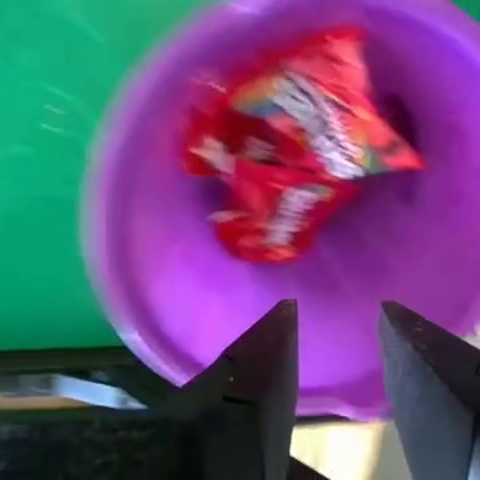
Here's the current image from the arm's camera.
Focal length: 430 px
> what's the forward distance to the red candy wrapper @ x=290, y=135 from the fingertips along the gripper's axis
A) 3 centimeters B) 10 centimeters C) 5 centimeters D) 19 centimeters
B
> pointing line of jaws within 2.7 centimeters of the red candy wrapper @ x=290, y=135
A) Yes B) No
B
